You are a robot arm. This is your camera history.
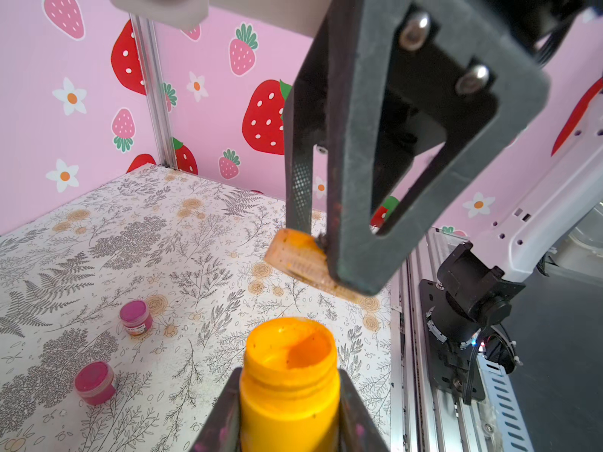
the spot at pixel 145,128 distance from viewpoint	68.4 centimetres
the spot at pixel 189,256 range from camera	46.8 centimetres
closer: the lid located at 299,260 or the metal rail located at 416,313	the lid
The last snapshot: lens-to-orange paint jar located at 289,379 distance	6.4 centimetres
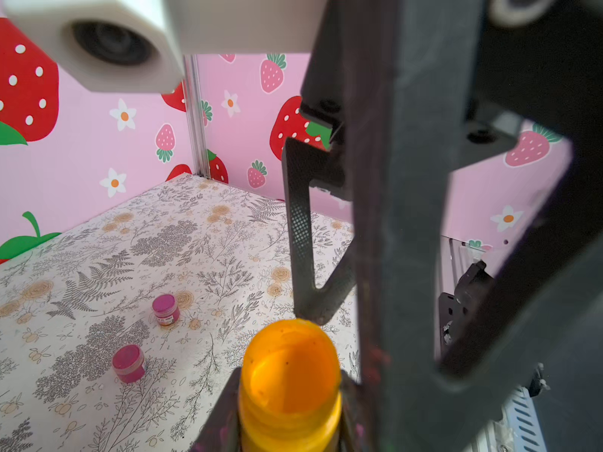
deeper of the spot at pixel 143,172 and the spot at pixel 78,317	the spot at pixel 143,172
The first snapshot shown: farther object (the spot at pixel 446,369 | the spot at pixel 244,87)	the spot at pixel 244,87
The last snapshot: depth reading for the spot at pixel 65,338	35.7 centimetres
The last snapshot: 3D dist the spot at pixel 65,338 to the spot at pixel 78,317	3.4 centimetres
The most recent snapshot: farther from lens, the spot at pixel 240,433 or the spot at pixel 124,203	the spot at pixel 124,203
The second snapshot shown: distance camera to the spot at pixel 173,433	28.0 centimetres
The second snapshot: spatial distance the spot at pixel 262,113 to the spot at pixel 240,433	68.6 centimetres
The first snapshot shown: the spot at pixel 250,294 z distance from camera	41.9 centimetres
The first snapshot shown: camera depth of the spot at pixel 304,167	11.9 centimetres
